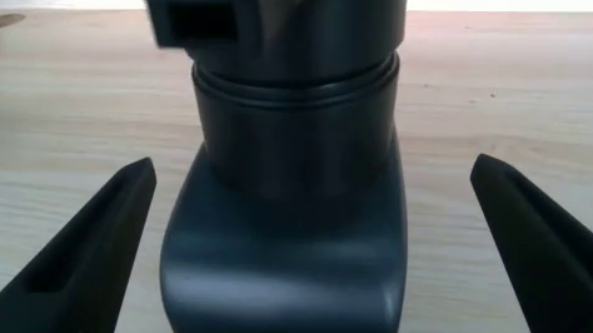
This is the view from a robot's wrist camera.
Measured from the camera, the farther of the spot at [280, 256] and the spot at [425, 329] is the spot at [425, 329].
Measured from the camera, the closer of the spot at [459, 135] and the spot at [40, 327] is the spot at [40, 327].
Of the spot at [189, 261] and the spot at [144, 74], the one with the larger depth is the spot at [144, 74].
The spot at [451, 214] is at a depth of 19.5 cm.
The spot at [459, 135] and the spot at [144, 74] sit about 23.9 cm from each other.
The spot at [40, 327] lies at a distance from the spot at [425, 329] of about 13.0 cm.
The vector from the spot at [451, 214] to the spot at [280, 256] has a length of 13.9 cm.
